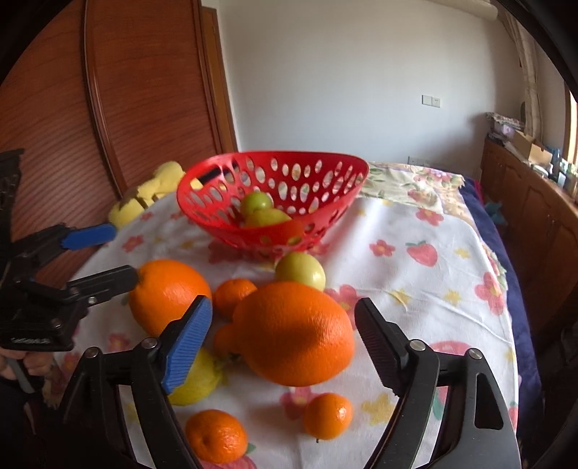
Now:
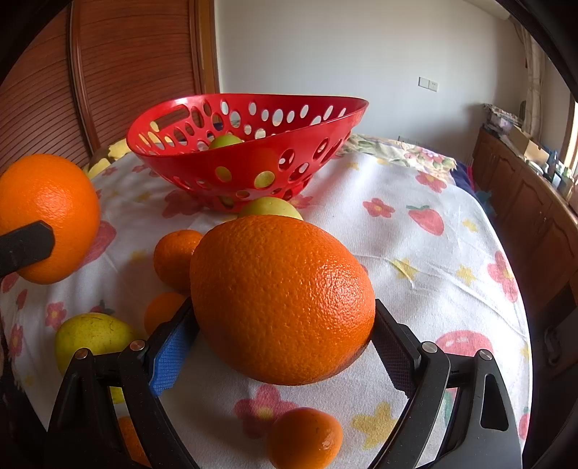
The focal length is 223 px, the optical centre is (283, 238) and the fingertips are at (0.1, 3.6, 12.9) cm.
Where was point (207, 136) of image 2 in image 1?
[238, 191]
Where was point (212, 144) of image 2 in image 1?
[244, 201]
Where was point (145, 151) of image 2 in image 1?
[191, 211]
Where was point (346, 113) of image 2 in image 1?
[352, 172]
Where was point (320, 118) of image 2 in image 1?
[332, 173]
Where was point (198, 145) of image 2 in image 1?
[232, 201]
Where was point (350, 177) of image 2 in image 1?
[359, 224]
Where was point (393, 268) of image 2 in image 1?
[391, 297]
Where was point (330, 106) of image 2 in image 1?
[339, 162]
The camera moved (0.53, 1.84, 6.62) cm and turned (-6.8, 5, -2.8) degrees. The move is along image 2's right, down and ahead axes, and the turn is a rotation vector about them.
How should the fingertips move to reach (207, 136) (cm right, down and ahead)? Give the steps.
Match in image 1: (238, 191)
Lens distortion: too large to triangulate
Depth by eye ≈ 28.1 cm
Right of the camera ≈ -10.7 cm
Down from the camera ≈ -14.6 cm
From the fingertips = (right, down, depth) − fingertips = (-10.7, -14.6, 28.1) − (0.1, 3.6, 12.9) = (-10.8, -18.2, 15.2) cm
Is that point where the fingertips would close? no
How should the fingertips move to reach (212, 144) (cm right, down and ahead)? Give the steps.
Match in image 1: (244, 201)
Lens distortion: too large to triangulate
Depth by eye ≈ 24.9 cm
Right of the camera ≈ -8.8 cm
Down from the camera ≈ -11.7 cm
From the fingertips = (right, down, depth) − fingertips = (-8.8, -11.7, 24.9) − (0.1, 3.6, 12.9) = (-8.9, -15.3, 12.0) cm
Is that point where the fingertips would close? no
